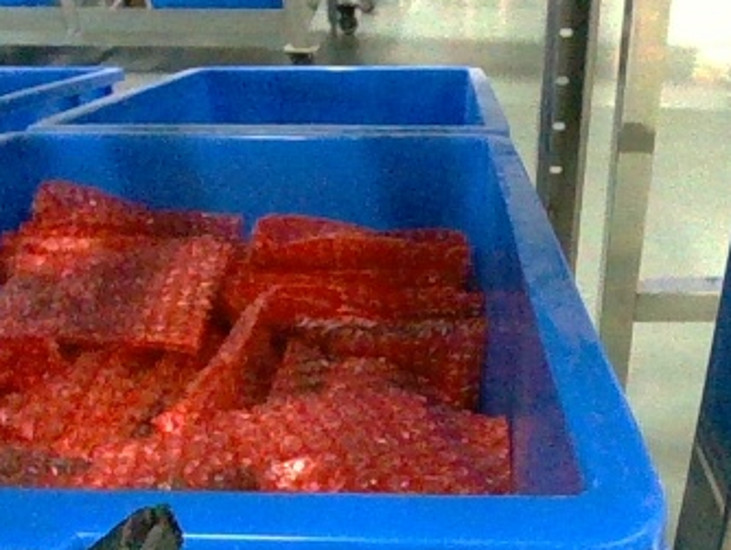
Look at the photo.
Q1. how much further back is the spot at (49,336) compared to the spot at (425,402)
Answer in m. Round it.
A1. Around 0.08 m deeper.

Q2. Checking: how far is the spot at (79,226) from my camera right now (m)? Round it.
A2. About 0.59 m.

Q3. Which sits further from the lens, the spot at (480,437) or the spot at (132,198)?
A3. It's the spot at (132,198).

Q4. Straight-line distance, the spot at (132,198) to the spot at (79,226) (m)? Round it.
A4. I get 0.06 m.

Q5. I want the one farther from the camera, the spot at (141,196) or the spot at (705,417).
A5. That's the spot at (141,196).

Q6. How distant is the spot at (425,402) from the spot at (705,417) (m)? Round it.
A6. Around 0.11 m.

